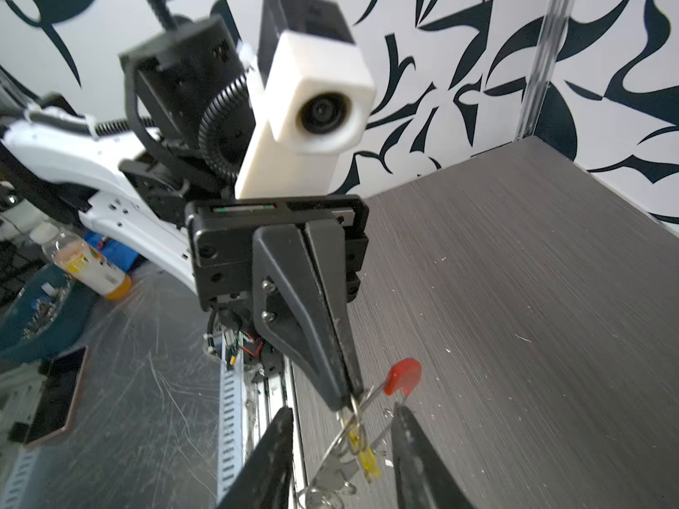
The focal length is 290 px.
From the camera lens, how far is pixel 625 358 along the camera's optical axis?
397mm

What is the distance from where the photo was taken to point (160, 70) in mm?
153

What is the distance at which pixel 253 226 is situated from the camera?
13.5cm

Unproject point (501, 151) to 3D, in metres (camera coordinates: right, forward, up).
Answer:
(0.415, 0.725, 0.248)

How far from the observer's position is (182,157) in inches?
7.55

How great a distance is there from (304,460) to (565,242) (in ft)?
1.890

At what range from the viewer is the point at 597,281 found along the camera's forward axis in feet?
1.546

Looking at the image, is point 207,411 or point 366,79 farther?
point 207,411

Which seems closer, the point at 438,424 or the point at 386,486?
the point at 386,486

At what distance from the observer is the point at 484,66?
650 millimetres

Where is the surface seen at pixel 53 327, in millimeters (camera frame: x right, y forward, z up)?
(-581, 588, -138)

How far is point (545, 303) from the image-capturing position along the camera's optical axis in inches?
18.48

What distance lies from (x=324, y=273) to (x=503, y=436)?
0.398m

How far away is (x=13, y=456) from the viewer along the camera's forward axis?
506mm

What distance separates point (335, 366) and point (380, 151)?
692 mm

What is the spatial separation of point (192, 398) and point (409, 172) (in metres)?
0.704

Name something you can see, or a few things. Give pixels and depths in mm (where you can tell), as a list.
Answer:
- keyring [403,376]
- table [573,308]: 454 mm

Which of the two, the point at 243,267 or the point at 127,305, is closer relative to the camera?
the point at 243,267
